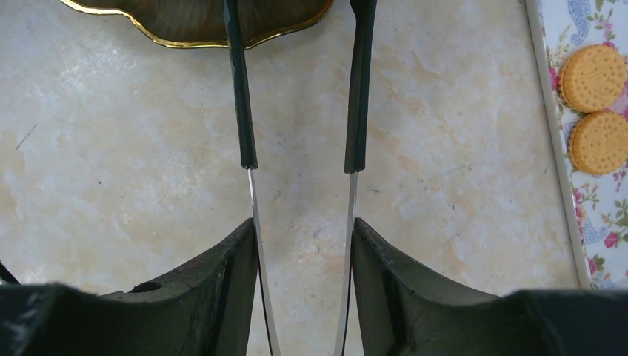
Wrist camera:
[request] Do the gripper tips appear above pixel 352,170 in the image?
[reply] No.
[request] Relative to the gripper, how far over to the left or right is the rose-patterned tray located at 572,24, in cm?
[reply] It's 19.9cm right.
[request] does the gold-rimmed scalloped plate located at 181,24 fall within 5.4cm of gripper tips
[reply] No
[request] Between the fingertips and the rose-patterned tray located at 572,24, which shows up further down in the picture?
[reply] The fingertips are further down in the picture.
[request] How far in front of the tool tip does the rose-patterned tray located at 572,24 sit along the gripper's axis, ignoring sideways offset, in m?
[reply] It's 0.163m.
